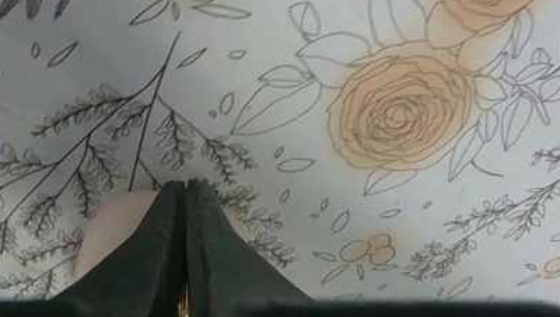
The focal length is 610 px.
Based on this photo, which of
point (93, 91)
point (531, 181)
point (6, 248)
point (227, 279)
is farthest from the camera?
point (531, 181)

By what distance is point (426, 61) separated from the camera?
0.516 feet

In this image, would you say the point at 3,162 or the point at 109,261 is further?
the point at 3,162

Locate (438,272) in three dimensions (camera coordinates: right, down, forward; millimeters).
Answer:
(51, 37, 211)

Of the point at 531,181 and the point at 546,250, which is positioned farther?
the point at 546,250

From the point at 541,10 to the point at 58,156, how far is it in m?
0.126

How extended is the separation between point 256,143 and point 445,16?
0.056m

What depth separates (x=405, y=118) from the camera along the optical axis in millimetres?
167

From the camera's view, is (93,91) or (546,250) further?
(546,250)

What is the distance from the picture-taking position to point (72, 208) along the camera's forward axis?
0.537 feet

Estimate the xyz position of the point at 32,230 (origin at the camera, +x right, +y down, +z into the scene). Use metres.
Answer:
(-0.071, 0.021, 0.166)

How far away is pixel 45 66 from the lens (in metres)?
0.136

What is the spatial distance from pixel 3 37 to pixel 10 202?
0.166ft

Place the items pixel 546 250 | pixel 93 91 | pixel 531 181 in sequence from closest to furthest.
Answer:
pixel 93 91 → pixel 531 181 → pixel 546 250

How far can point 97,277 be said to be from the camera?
0.086 metres

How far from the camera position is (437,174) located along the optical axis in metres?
0.183

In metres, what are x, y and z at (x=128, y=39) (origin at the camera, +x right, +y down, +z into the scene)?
(-0.036, -0.028, 0.137)

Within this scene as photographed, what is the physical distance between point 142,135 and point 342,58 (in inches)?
2.13

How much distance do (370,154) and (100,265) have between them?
0.099 m

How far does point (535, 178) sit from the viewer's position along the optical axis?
191mm

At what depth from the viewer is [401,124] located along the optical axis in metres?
0.168

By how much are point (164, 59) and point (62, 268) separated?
7.7 cm

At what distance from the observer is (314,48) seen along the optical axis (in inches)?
5.85
